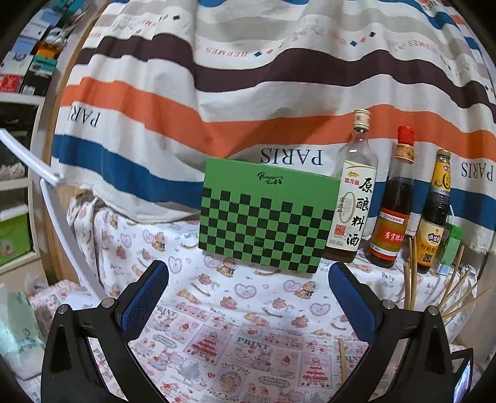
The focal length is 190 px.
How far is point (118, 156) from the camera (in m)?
0.286
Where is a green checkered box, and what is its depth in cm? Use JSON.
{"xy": [264, 214], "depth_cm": 23.8}
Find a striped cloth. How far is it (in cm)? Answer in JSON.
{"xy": [171, 84], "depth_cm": 25.2}
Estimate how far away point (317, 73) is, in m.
0.252
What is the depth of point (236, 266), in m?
0.285
